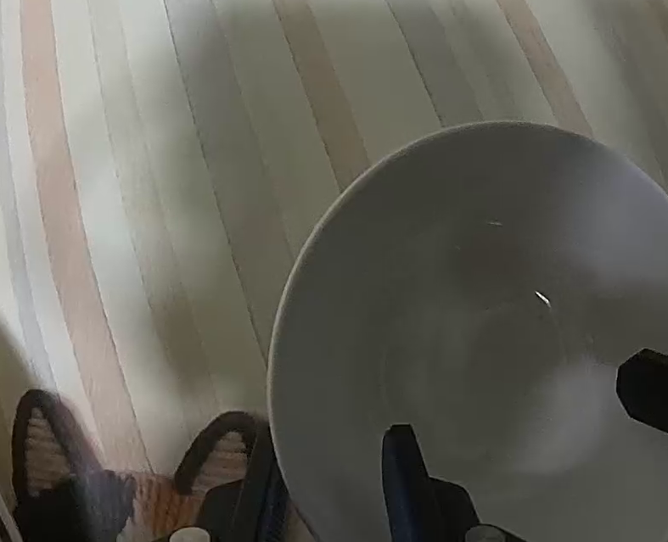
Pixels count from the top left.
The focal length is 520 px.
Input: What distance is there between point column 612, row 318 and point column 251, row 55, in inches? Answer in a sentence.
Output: Going straight from point column 612, row 318 to point column 251, row 55 covers 5.6 in.
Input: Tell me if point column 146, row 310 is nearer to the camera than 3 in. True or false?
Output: False
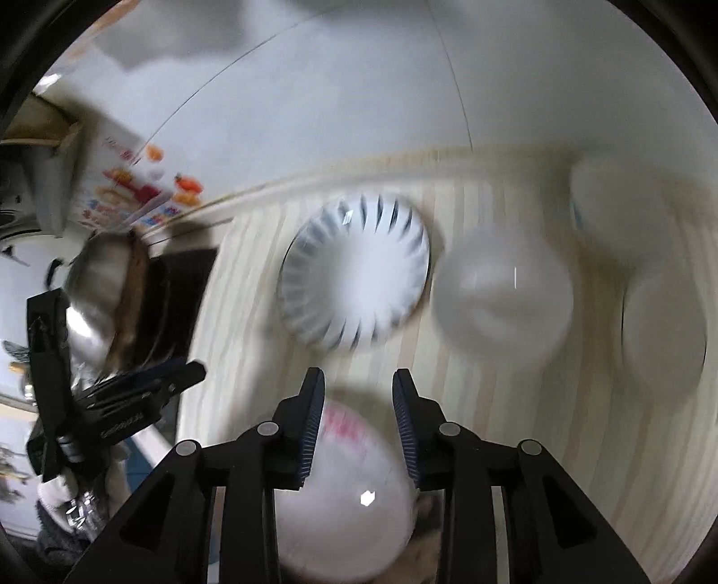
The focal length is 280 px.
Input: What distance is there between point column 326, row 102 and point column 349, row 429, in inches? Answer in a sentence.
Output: Going straight from point column 326, row 102 to point column 349, row 429 covers 11.5 in.
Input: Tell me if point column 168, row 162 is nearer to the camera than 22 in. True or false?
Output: True
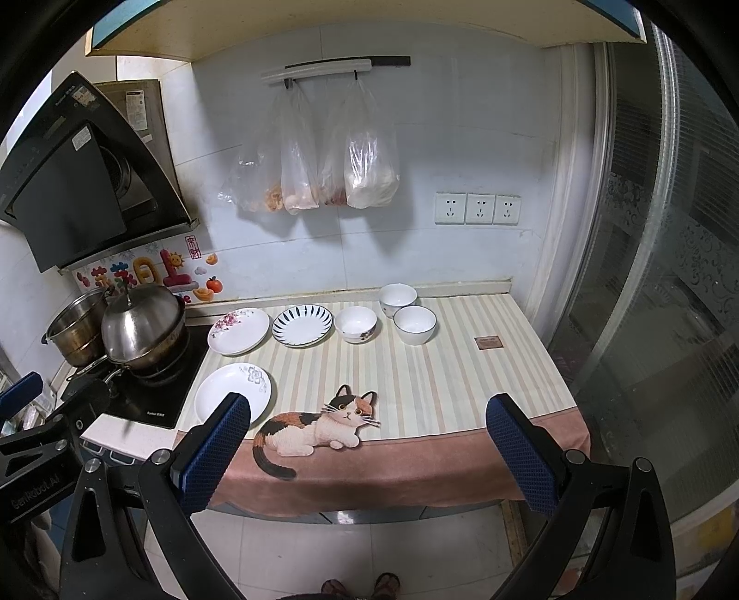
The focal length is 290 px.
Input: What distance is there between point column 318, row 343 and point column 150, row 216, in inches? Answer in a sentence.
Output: Going straight from point column 318, row 343 to point column 150, row 216 covers 23.9 in.
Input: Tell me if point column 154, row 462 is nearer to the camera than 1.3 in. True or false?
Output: False
